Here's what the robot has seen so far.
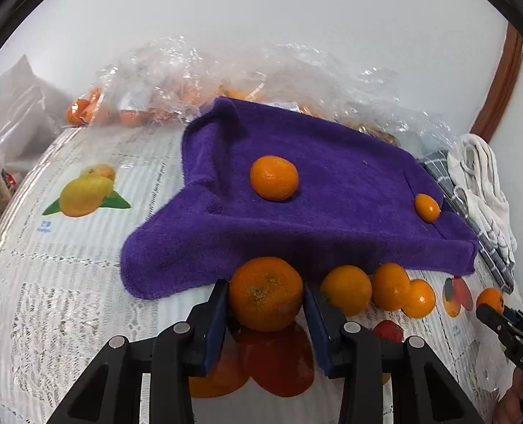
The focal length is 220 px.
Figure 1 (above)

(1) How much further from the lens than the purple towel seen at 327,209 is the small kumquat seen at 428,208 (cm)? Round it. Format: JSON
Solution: {"answer_cm": 3}
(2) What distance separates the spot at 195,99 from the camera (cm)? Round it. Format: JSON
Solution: {"answer_cm": 23}
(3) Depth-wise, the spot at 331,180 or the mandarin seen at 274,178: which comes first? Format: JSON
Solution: {"answer": "mandarin seen at 274,178"}
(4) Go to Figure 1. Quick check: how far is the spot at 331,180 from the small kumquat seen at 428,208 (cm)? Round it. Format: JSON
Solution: {"answer_cm": 14}
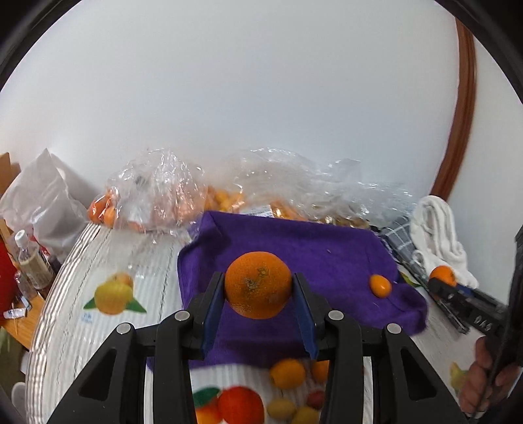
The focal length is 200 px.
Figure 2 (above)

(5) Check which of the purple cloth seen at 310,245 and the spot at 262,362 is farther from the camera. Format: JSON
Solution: {"answer": "purple cloth seen at 310,245"}
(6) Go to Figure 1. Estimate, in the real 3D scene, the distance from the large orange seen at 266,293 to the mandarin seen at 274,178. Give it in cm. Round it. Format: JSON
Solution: {"answer_cm": 10}
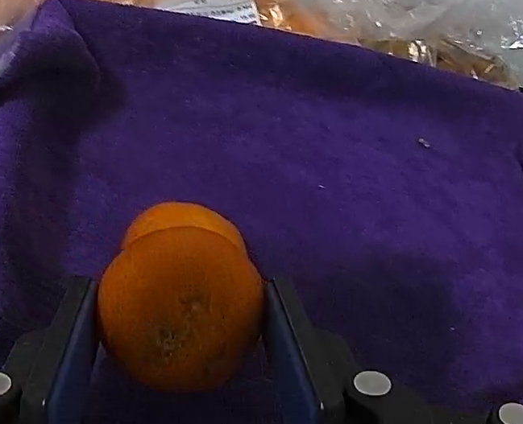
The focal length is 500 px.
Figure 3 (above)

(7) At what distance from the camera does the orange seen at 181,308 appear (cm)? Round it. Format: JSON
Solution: {"answer_cm": 10}
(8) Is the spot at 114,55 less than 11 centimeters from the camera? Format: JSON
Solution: {"answer": false}
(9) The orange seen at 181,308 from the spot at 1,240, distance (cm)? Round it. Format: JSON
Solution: {"answer_cm": 6}
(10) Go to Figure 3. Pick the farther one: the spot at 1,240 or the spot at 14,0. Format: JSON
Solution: {"answer": "spot at 14,0"}
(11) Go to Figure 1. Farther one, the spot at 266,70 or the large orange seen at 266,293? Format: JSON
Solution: {"answer": "spot at 266,70"}
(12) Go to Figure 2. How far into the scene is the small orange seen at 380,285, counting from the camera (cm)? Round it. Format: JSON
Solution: {"answer_cm": 26}
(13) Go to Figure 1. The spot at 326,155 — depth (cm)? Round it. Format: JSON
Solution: {"answer_cm": 28}
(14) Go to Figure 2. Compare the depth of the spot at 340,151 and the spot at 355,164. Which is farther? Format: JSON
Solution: {"answer": "spot at 340,151"}
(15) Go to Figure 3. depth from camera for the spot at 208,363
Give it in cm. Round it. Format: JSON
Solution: {"answer_cm": 10}
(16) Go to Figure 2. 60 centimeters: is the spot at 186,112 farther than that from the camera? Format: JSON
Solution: {"answer": false}
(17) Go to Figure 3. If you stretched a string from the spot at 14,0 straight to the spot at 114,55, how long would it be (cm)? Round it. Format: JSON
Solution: {"answer_cm": 6}
